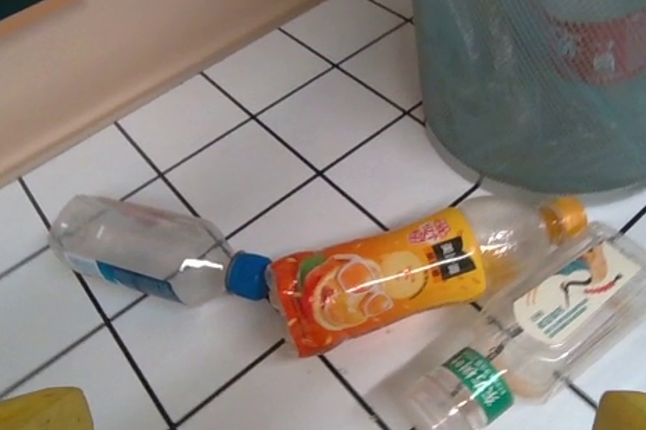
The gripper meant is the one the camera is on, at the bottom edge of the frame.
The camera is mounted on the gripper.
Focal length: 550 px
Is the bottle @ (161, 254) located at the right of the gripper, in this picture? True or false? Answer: False.
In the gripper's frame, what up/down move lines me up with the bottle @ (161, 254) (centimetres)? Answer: The up/down move of the end effector in its own frame that lines it up with the bottle @ (161, 254) is 11.6 centimetres down.
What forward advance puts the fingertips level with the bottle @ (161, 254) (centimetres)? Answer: Something like 25.3 centimetres.
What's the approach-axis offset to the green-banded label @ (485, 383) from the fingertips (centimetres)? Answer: Approximately 15.2 centimetres.
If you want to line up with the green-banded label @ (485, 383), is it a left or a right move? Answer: Right, that's it.
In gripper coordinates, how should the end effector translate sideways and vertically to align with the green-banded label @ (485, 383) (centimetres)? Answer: It's 7.8 centimetres to the right and 13.6 centimetres down in the gripper's frame.
